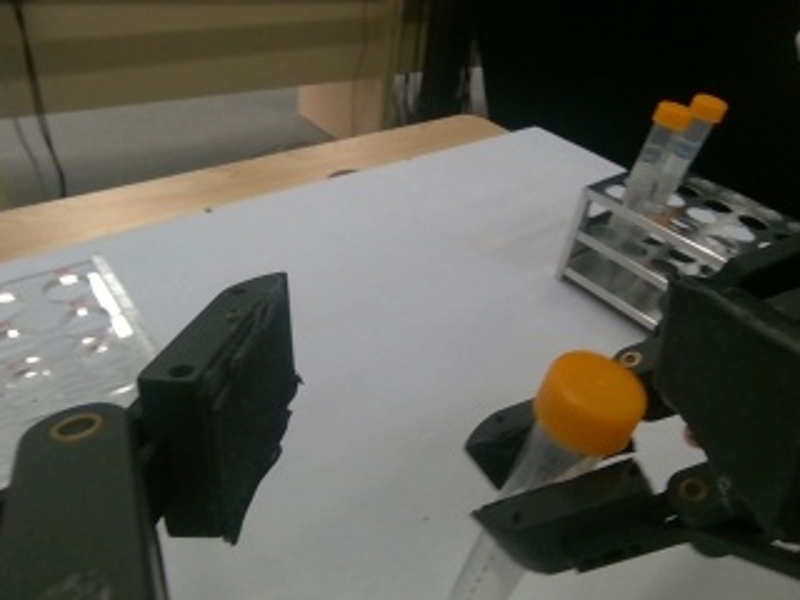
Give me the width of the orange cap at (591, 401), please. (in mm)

approximately 19 millimeters

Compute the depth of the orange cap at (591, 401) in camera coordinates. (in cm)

approximately 10.8 centimeters

